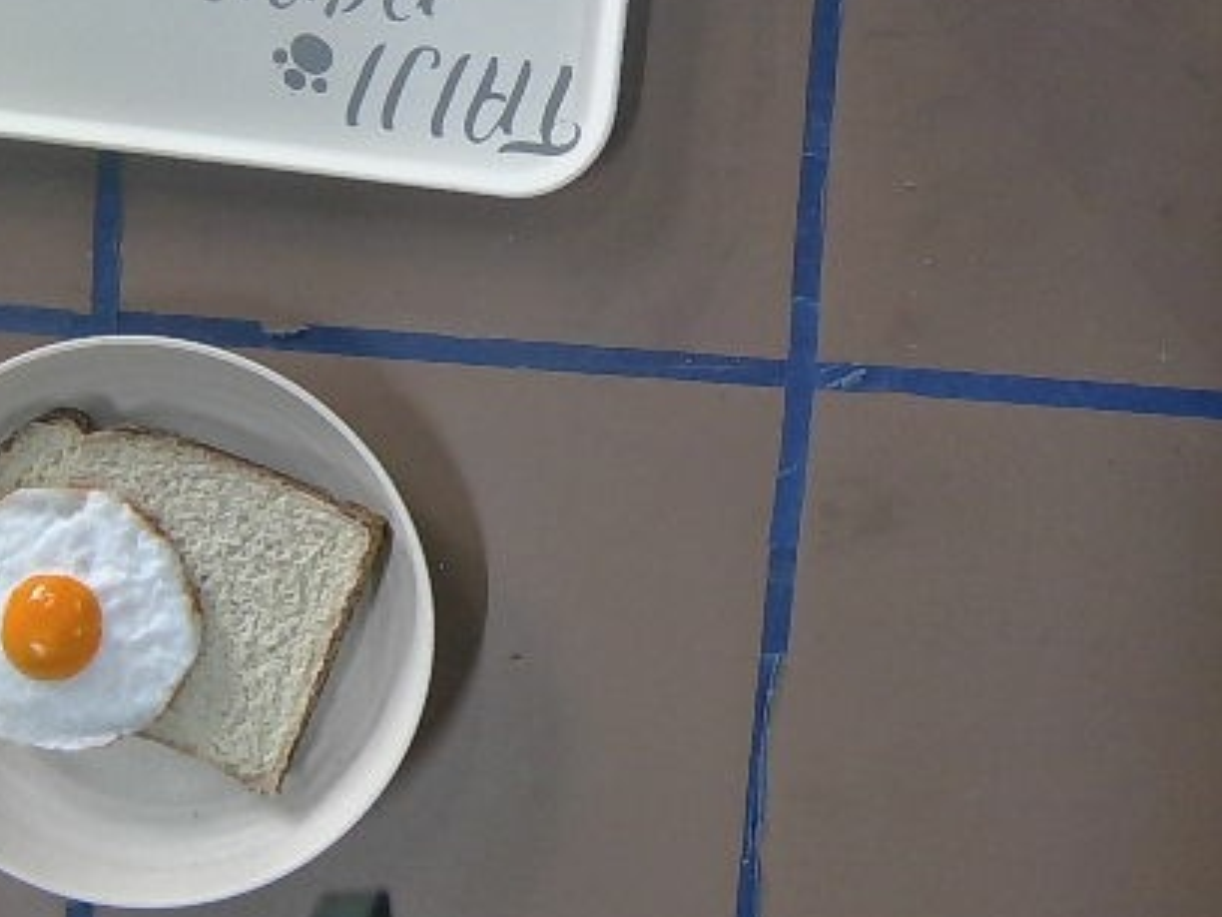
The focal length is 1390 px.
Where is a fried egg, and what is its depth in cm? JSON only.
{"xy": [58, 633], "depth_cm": 46.7}
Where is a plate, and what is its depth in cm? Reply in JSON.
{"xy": [133, 822], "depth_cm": 50.3}
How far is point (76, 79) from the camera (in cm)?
48.2
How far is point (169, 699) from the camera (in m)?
0.482
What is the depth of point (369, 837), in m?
0.513
